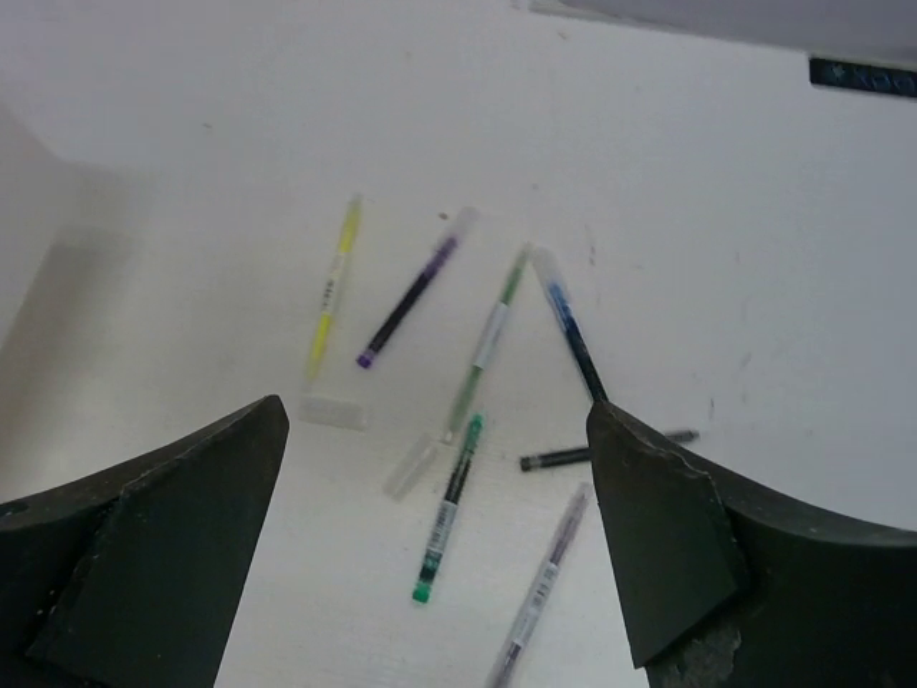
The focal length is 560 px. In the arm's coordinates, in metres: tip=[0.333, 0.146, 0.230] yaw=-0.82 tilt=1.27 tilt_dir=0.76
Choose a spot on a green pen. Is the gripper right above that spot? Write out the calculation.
Green pen: pixel (447, 512)
Going straight down, the gripper lands at: (456, 508)
Offset right in the image ≈ -0.006 m
Offset up in the image ≈ -0.003 m
Image right, in the arm's axes = (cos(yaw), sin(yaw)) = (cos(-0.82), sin(-0.82)) = (0.682, -0.731)
Image up, in the arm's axes = (-sin(yaw), cos(yaw)) = (0.731, 0.682)
Move = offset right × image right + offset up × image up = -0.006 × (0.682, -0.731) + (-0.003) × (0.731, 0.682) = (-0.006, 0.002) m
New position = tip + move = (0.333, 0.146) + (-0.006, 0.002) = (0.327, 0.148) m
Distance to move = √((-0.006)² + 0.002²) = 0.006 m
Lined up (within 0.02 m)? 0.006 < 0.02, so yes
